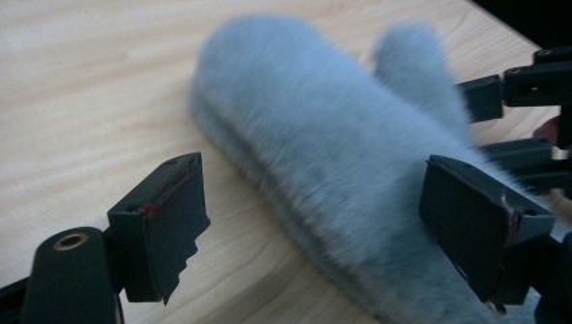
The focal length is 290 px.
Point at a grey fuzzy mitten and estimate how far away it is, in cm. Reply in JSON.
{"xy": [331, 131], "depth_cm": 12.2}
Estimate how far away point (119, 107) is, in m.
0.168
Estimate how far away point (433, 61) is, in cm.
12.9
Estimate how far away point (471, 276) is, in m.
0.073
